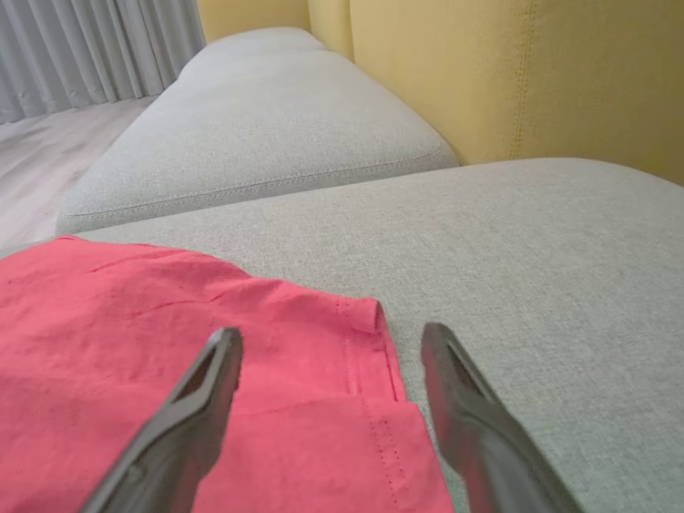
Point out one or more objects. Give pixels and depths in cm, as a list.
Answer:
- yellow backrest (543, 49): 51.3 cm

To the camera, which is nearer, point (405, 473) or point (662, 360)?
point (405, 473)

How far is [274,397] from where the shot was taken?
0.174 metres

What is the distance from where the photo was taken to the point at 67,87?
3.229 m

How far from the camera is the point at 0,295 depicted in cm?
19.5

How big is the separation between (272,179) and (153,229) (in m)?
0.225

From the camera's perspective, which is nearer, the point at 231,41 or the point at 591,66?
the point at 591,66

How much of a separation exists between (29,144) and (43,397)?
2.924 meters

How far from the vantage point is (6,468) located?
137 millimetres

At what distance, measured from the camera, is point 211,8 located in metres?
2.489

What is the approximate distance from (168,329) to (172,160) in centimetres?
48.7

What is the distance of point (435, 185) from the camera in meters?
0.408

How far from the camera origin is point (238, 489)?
0.470ft

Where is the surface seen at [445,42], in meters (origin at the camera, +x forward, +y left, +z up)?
(0.677, -0.147, 0.303)

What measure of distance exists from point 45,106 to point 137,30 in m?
0.876

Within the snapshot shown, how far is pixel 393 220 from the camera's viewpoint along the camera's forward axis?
0.337 metres

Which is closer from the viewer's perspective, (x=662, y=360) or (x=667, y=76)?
(x=662, y=360)

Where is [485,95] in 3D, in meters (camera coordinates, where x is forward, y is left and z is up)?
(0.583, -0.177, 0.198)
